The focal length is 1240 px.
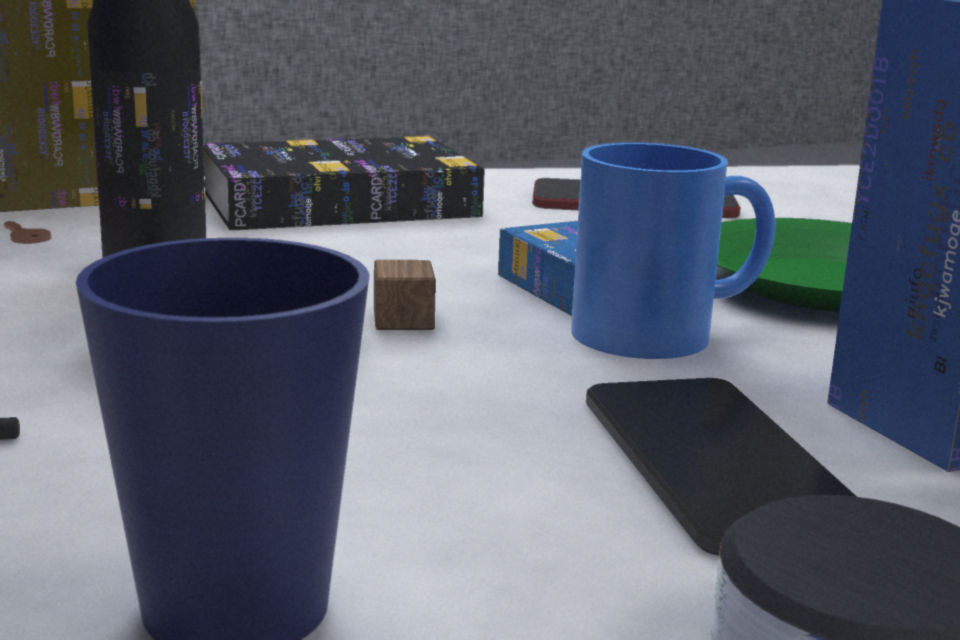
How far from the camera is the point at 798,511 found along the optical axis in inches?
15.08

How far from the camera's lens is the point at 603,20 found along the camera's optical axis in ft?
14.417

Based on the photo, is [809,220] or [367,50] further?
[367,50]

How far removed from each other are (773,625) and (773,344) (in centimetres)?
31.6

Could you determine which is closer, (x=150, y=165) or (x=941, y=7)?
(x=941, y=7)

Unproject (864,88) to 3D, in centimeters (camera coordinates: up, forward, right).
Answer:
(93.2, 499.2, 154.9)

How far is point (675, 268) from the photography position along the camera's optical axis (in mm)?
594

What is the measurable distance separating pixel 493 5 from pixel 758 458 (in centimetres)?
388.1

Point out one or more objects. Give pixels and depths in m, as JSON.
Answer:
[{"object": "cup", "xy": [227, 425], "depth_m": 0.325}, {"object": "phone", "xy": [707, 451], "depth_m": 0.487}]

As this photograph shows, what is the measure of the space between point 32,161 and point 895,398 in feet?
1.911

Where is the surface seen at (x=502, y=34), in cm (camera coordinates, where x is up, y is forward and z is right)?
(97.8, 424.5, 7.7)

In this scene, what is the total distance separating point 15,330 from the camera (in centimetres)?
61.3

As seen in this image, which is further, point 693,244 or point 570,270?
point 570,270

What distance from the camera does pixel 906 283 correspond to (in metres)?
0.506

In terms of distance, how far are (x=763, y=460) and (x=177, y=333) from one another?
10.08 inches

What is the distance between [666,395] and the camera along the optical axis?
54.1 centimetres

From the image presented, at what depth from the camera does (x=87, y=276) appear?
344 millimetres

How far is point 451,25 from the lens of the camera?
4.156 metres
